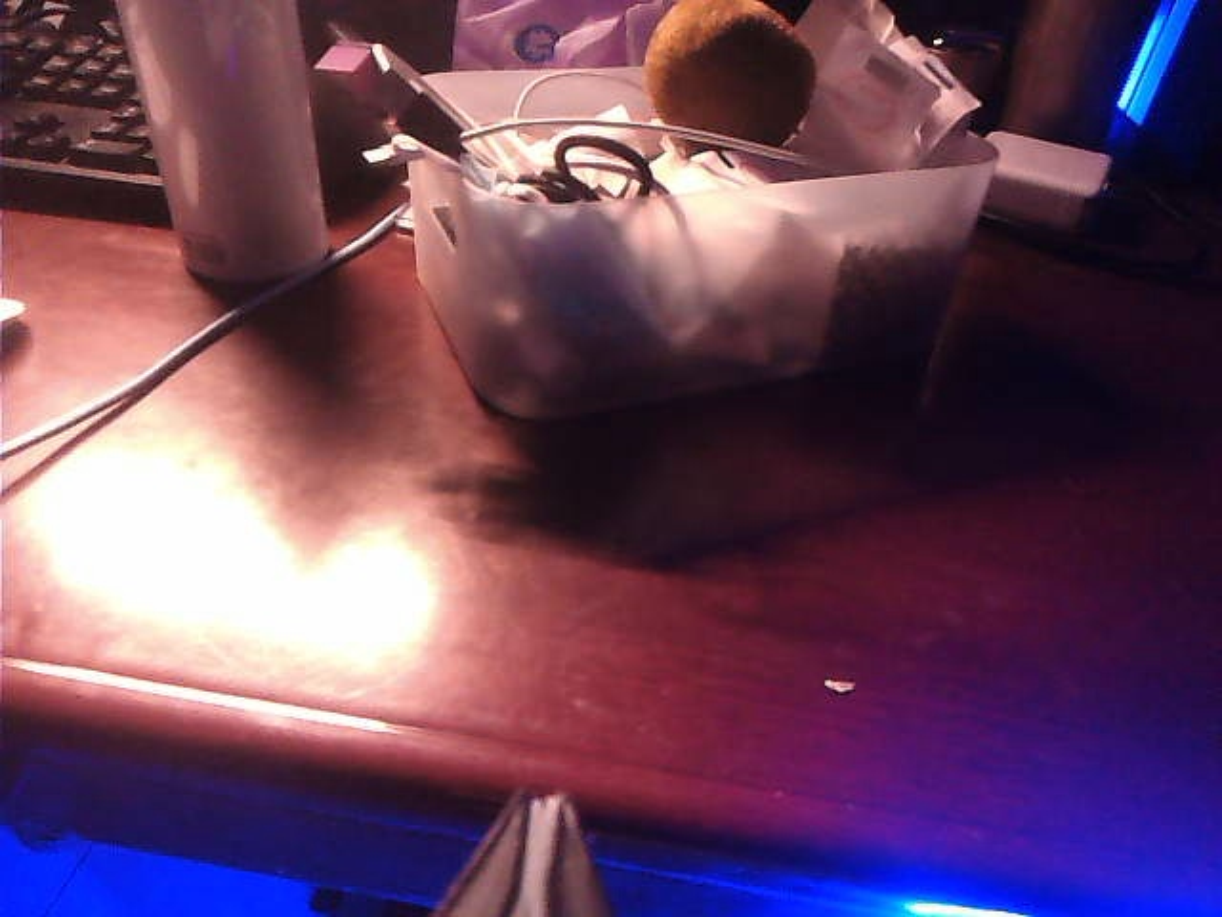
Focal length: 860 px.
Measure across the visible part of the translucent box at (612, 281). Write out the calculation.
Real size: about 22.8 cm
Edge pixels: (423, 290), (958, 267)
Size in the image = sqrt((958 - 423)^2 + (290 - 267)^2) = 535 px
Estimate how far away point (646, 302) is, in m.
0.311
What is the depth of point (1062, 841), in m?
0.209
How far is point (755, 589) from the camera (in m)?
0.268
